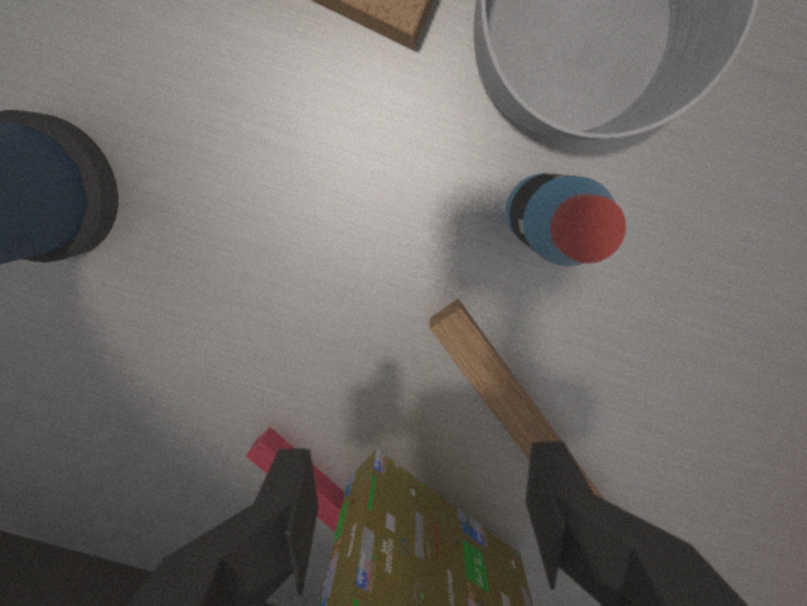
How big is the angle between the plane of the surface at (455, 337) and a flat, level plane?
roughly 0°
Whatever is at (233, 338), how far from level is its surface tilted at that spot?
roughly 0°
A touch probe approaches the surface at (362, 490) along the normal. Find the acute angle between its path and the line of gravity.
roughly 90°
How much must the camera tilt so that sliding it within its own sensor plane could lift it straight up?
roughly 74°
